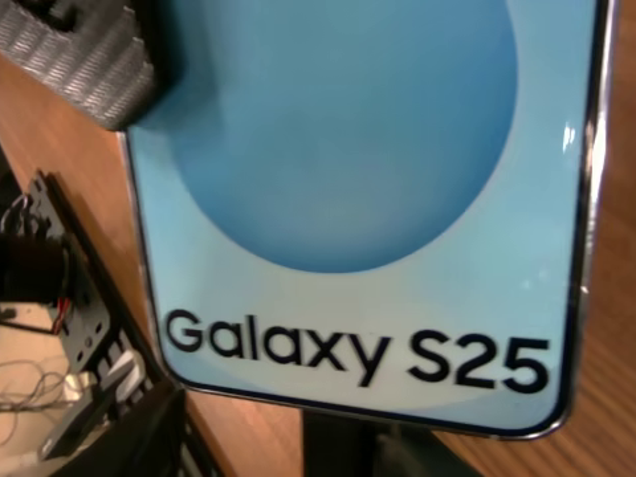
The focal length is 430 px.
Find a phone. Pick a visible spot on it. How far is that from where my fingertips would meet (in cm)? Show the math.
Where the fingertips would meet: pixel (269, 395), depth ≈ 9.5 cm
Phone: pixel (367, 151), depth ≈ 5.7 cm
Ahead = object depth − fingertip depth = 5.7 − 9.5 = -3.8 cm
Right of the fingertips ≈ 1.3 cm
Down from the fingertips ≈ -4.6 cm
Total distance = √(ahead² + right² + down²) = √((-3.8)² + 1.3² + (-4.6)²) = 6.1 cm
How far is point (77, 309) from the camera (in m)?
0.38
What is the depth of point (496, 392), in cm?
6.0
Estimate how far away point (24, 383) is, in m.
1.79
